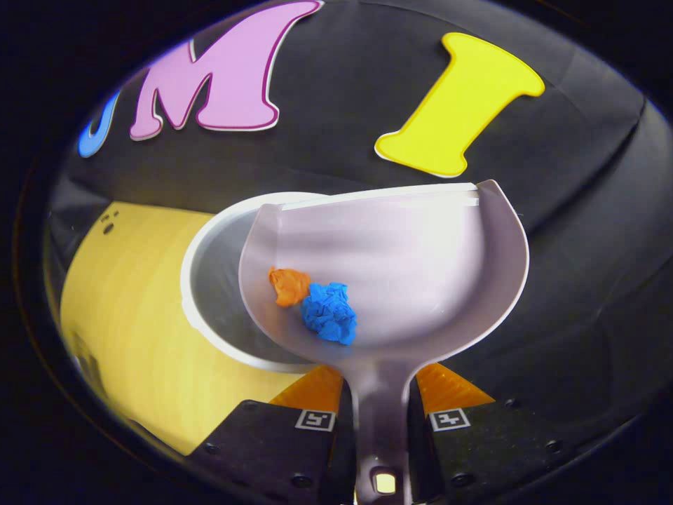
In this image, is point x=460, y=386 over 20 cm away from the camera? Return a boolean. false
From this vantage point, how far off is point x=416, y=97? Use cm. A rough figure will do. approximately 20 cm
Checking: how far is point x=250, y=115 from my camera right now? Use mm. approximately 250 mm
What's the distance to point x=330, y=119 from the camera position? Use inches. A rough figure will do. approximately 10 in
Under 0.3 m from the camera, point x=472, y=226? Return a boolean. true
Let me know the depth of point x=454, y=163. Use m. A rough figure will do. approximately 0.28 m
